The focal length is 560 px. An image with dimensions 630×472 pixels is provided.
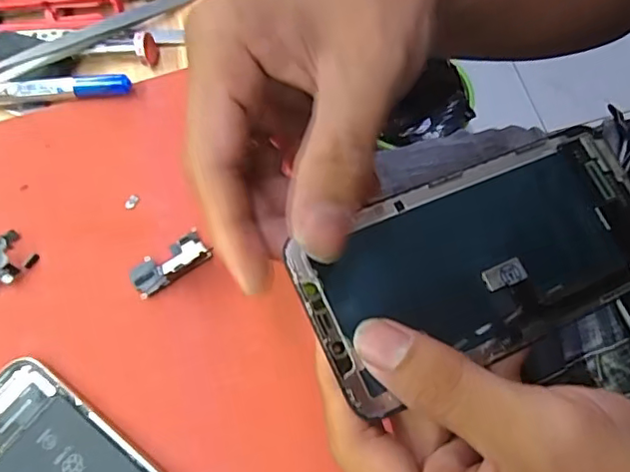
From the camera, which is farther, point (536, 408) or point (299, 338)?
point (299, 338)

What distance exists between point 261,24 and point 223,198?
0.185ft

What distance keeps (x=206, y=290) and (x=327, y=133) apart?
0.11m

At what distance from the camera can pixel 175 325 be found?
248mm

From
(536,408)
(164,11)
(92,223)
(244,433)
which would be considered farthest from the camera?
(164,11)

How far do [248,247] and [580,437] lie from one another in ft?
0.38

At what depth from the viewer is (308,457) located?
0.741 ft

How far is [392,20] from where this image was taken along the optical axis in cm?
17.8

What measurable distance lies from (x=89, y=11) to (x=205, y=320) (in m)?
0.20

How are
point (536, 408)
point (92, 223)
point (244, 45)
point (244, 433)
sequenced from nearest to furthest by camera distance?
point (536, 408)
point (244, 45)
point (244, 433)
point (92, 223)

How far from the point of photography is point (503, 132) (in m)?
0.47

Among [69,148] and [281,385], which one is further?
[69,148]

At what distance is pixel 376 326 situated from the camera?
0.18 m

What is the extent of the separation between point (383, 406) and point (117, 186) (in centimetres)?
17.5

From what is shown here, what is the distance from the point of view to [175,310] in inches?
9.84

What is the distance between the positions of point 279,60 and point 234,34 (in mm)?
16

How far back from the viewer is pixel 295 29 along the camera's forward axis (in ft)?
0.59

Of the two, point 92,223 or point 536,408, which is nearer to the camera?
point 536,408

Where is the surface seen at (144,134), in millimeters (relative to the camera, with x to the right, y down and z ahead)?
(-84, -51, 290)

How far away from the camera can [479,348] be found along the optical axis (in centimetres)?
18.7

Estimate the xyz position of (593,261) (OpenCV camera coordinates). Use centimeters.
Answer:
(10.4, 1.0, 20.3)

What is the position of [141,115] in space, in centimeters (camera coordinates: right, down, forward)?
(-8.7, -6.1, 29.4)

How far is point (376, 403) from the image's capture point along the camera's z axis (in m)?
0.18
